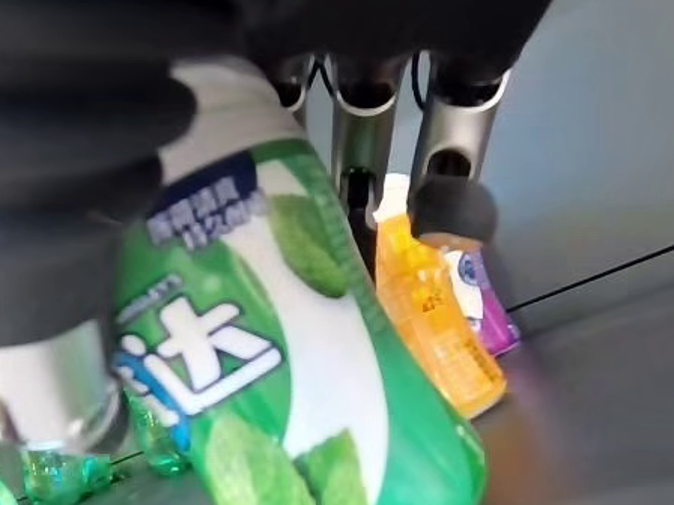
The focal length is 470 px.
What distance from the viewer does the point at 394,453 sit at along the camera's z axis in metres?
0.073

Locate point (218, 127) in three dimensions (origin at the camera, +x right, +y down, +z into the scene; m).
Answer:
(-0.019, -0.020, 0.075)

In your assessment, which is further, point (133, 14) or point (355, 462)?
point (355, 462)

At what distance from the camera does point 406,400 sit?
0.076 meters

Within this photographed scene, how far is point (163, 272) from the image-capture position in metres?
0.073

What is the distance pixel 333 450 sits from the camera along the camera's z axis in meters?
0.072

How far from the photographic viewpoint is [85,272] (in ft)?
0.201

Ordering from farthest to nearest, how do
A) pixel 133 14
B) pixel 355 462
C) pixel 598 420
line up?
pixel 598 420 → pixel 355 462 → pixel 133 14

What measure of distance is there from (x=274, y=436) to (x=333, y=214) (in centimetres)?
3.8

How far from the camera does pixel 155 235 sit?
2.86 inches

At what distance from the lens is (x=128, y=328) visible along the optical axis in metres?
0.073

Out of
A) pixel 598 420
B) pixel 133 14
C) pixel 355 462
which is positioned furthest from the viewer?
pixel 598 420

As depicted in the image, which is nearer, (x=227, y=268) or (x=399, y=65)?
(x=227, y=268)

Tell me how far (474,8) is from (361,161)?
0.219 ft

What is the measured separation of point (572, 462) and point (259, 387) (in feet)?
0.239

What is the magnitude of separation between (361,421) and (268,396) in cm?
1.5

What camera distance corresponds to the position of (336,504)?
7.1cm

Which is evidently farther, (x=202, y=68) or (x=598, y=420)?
(x=598, y=420)

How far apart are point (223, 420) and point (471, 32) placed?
74 millimetres

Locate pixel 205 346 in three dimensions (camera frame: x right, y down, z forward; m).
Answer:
(-0.021, 0.015, 0.073)

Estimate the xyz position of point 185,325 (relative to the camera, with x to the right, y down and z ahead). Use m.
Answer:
(-0.024, 0.012, 0.073)

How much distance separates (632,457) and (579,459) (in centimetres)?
1.1

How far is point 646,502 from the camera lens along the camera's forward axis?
0.077 meters
